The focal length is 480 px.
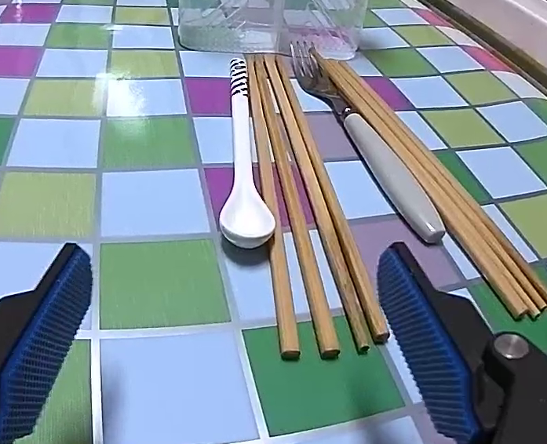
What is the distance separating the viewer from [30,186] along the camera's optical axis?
208 millimetres

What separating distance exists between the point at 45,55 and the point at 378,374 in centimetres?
29.4

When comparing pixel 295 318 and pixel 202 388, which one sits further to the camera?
pixel 295 318

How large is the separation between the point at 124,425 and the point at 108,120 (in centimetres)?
17.7

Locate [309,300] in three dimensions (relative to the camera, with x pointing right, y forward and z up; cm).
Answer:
(1.4, 18.3, -3.0)

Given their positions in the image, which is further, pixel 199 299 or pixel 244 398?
pixel 199 299

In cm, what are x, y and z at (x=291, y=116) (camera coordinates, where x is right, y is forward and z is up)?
(1.1, 27.9, 6.2)

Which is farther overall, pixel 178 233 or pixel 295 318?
pixel 178 233

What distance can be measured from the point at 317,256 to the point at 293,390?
0.213 ft

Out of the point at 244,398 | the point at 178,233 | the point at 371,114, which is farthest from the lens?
the point at 371,114

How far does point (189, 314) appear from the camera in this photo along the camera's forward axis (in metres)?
0.175

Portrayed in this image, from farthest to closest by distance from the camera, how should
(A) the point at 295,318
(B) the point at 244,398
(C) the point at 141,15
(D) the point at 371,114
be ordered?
1. (C) the point at 141,15
2. (D) the point at 371,114
3. (A) the point at 295,318
4. (B) the point at 244,398

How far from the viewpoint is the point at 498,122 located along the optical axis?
31.1 cm

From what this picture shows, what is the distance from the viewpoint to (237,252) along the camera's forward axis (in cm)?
20.1

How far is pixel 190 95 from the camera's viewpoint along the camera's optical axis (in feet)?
0.947

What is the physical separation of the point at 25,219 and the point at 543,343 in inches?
9.01

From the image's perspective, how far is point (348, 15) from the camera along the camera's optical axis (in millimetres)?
341

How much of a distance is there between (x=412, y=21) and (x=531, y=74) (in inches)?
5.15

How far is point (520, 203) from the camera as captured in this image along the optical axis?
0.812ft

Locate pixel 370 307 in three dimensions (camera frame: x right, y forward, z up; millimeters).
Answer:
(37, 183, -34)

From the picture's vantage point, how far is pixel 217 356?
16.4cm

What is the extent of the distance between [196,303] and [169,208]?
54 millimetres

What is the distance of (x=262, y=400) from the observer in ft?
0.503
